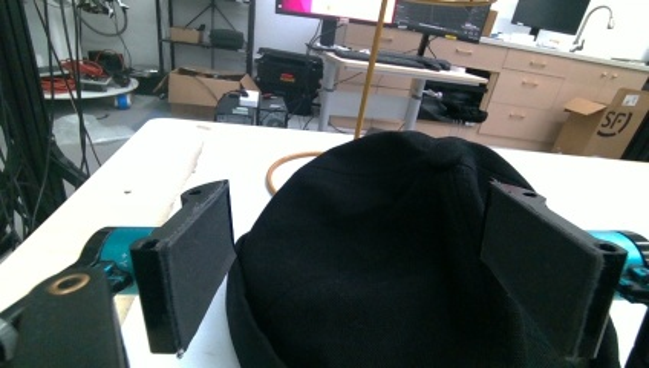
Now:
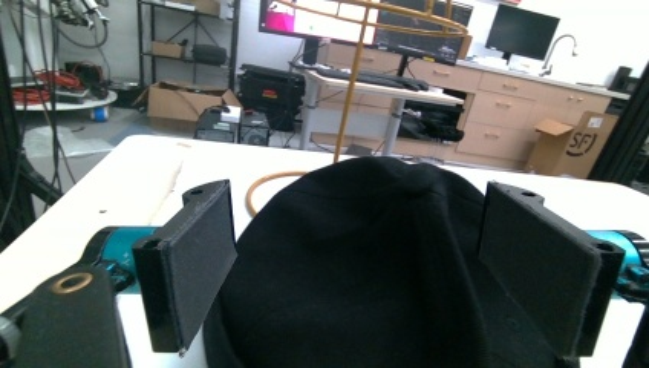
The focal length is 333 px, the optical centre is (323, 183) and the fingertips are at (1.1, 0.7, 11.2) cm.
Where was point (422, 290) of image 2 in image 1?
[450, 266]
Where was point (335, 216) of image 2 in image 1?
[358, 193]
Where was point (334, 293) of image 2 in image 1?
[357, 269]
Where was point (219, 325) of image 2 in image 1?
[242, 299]
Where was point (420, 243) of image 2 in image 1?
[447, 217]
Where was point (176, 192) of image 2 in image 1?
[198, 173]
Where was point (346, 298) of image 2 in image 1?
[370, 274]
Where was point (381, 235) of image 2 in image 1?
[406, 210]
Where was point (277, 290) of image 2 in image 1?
[300, 266]
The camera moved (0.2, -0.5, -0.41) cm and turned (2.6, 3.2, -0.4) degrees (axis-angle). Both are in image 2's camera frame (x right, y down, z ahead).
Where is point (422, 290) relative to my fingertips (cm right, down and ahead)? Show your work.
In image 1: (450, 266)
Lens distortion: small
With the camera's turn undone = (450, 266) rotated by (-2.6, -3.2, 0.4) degrees = (430, 281)
Parallax in y = 281 − 290 = -9 px, too small to triangulate
Estimated depth ≈ 13.8 cm
Right of the camera = (x − centre x) × depth / focal length = (422 − 323) × 13.8 / 333 = 4.1 cm
Down from the camera = (y − centre y) × depth / focal length = (290 − 183) × 13.8 / 333 = 4.4 cm
Offset = (right, down, depth) − fingertips = (4.1, 4.4, 13.8) − (1.1, 0.7, 11.2) = (3.0, 3.7, 2.6) cm
Between the fingers? no
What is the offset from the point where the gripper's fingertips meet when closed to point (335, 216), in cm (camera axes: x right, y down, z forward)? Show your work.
In image 1: (358, 193)
Lens distortion: small
With the camera's turn undone = (358, 193) rotated by (-2.6, -3.2, 0.4) degrees = (339, 208)
Parallax in y = 208 − 216 = -8 px, too small to triangulate
Estimated depth ≈ 18.2 cm
Right of the camera = (x − centre x) × depth / focal length = (335 − 323) × 18.2 / 333 = 0.7 cm
Down from the camera = (y − centre y) × depth / focal length = (216 − 183) × 18.2 / 333 = 1.8 cm
Offset = (right, down, depth) − fingertips = (0.7, 1.8, 18.2) − (1.1, 0.7, 11.2) = (-0.4, 1.1, 7.0) cm
Between the fingers? no
